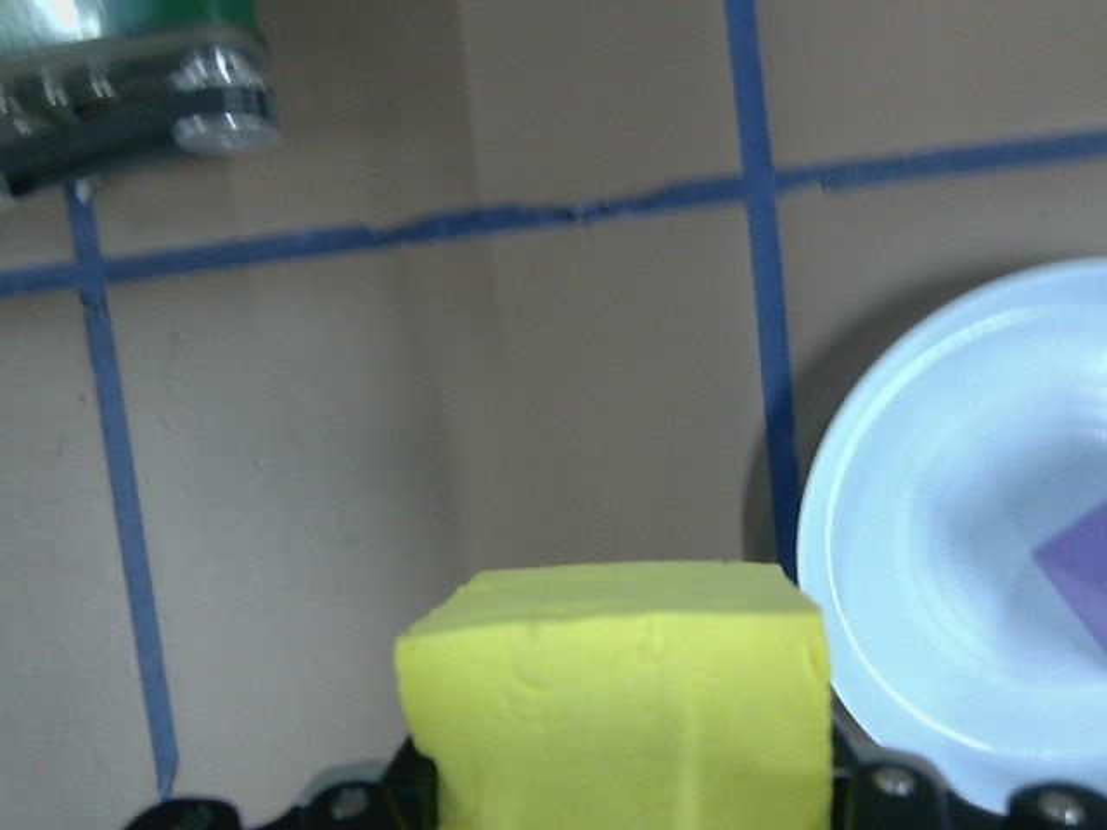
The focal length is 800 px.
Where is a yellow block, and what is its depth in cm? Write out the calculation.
Location: (614, 701)
Edges: (400, 695), (829, 695)
Span in the image = 829 - 400 = 429 px
Actual span ≈ 6.6 cm
Distance = focal length · actual span / span in the image = 800 · 6.6 / 429 = 12.3 cm
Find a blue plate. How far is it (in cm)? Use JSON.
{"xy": [967, 554], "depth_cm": 27.2}
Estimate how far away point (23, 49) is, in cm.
20.8
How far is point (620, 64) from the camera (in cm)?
26.9
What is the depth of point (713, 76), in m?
0.267
